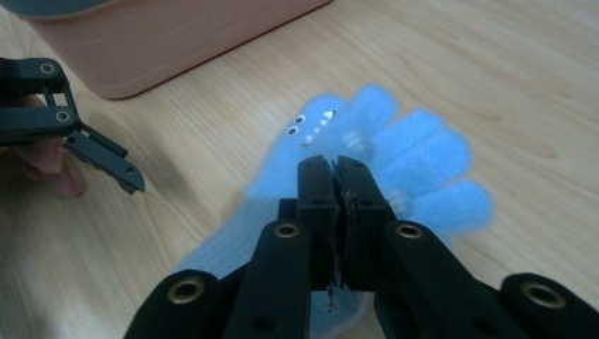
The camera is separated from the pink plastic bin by 7.9 in.
